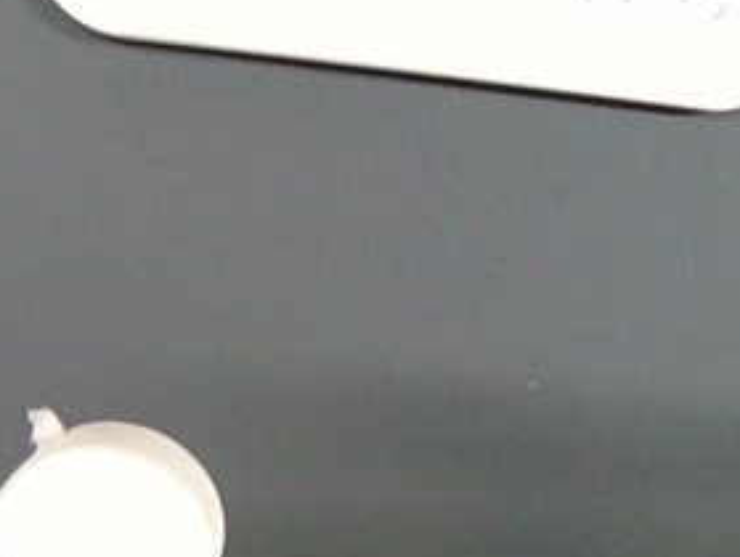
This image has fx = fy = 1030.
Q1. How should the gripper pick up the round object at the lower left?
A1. Move into a position where the whole object is in view first, then grip it gently by its sides, keeping clear of the small nub.

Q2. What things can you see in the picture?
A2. A white flat-edged object with rounded corners and a round white object with a small nub on its rim, both against a dark grey surface.

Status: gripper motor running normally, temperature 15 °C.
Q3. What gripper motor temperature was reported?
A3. The reported gripper motor temperature was 15 °C.

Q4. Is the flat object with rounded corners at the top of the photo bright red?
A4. No, it is white.

Q5. Of the two, pixel (189, 293) and the point at (104, 542), which one is farther back? Use a full sentence.
A5. Of the pair pixel (189, 293) and the point at (104, 542), the one farther out is pixel (189, 293).

